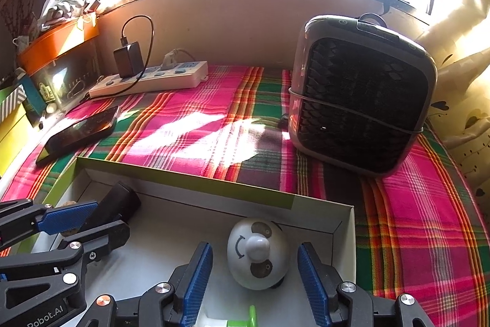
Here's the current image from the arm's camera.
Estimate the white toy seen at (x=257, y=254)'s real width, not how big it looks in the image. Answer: roughly 3.5 cm
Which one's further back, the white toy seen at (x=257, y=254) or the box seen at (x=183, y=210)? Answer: the box
